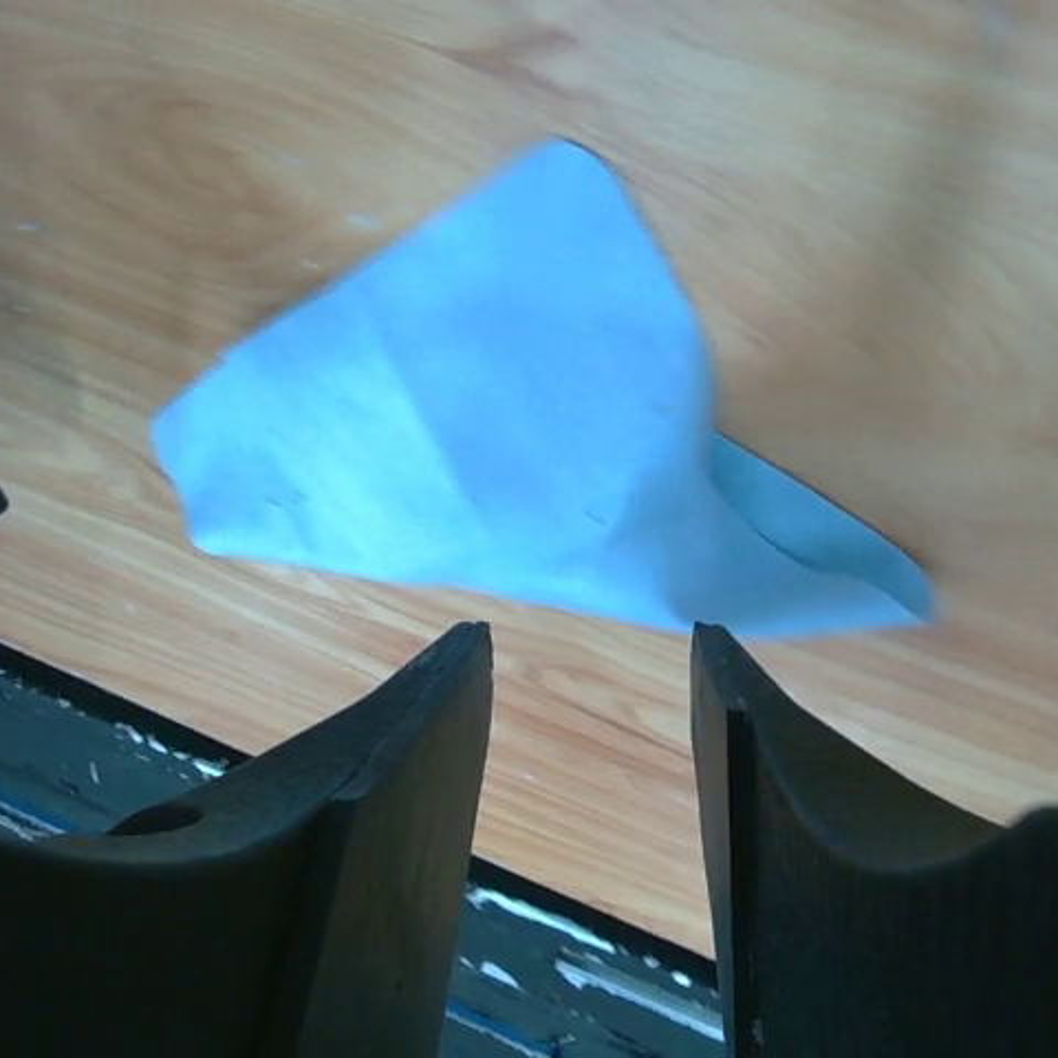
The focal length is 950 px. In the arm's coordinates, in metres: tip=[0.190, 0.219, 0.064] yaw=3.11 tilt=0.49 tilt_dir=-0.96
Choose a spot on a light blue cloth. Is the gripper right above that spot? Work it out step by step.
Light blue cloth: at (450, 435)
Going straight down, the gripper lands at: (651, 546)
Offset right in the picture ≈ -0.042 m
Offset up in the picture ≈ 0.016 m
Picture right, in the arm's axes = (cos(yaw), sin(yaw)) = (cos(3.11), sin(3.11)) = (-1.000, 0.032)
Picture up, in the arm's axes = (-sin(yaw), cos(yaw)) = (-0.032, -1.000)
Move = offset right × picture right + offset up × picture up = -0.042 × (-1.000, 0.032) + 0.016 × (-0.032, -1.000) = (0.041, -0.017) m
Goal = tip + move = (0.190, 0.219) + (0.041, -0.017) = (0.231, 0.202) m
Length of the move = √(0.041² + (-0.017)²) = 0.044 m
Lined up (within 0.02 m)? 0.044 ≥ 0.02, so no
